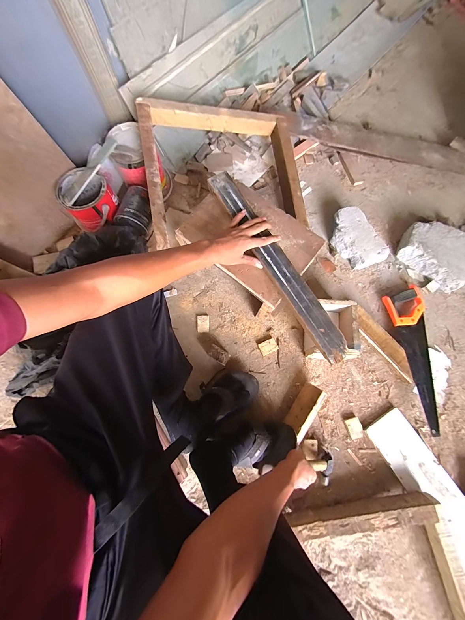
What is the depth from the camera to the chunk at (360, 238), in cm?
78.7
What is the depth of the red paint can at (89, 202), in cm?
73.7
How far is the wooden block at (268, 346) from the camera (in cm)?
72.7
